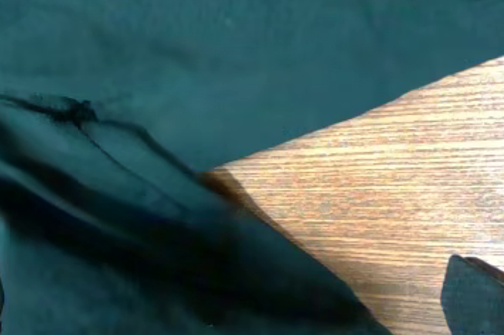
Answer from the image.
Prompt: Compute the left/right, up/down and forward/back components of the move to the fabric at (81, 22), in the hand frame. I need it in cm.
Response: left 7.6 centimetres / up 1.5 centimetres / forward 15.4 centimetres

